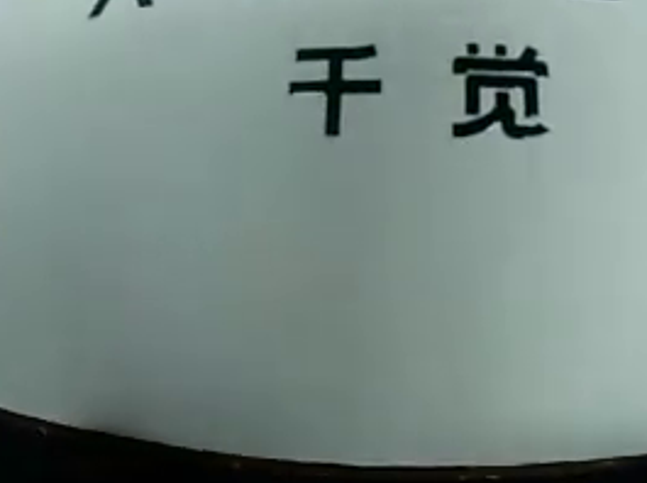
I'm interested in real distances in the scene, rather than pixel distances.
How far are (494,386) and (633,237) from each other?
0.114ft

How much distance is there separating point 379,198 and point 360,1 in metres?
0.04

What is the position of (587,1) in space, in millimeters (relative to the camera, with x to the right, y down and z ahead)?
(47, -46, 79)

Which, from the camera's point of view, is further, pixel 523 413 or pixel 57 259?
pixel 57 259

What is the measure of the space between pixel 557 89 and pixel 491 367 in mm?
49

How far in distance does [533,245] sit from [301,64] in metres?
0.05

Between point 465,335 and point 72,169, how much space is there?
0.279 feet

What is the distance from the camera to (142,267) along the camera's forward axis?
0.310 feet

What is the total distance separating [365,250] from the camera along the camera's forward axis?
85 millimetres

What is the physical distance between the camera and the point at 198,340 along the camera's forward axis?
91mm

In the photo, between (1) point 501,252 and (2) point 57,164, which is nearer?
(1) point 501,252

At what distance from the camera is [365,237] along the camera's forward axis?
85 millimetres

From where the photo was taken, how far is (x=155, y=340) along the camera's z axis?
93mm

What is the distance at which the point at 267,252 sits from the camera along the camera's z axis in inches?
3.50

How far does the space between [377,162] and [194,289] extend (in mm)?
40

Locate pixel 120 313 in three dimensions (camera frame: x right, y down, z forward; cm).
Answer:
(-4.0, 1.4, 9.5)

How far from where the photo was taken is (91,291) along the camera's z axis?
9.7 centimetres

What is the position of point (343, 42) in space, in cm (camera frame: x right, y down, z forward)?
(0.3, -3.6, 8.9)

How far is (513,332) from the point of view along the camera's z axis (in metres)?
0.08

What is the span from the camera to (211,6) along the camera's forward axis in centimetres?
9.6

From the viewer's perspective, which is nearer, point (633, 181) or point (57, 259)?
point (633, 181)
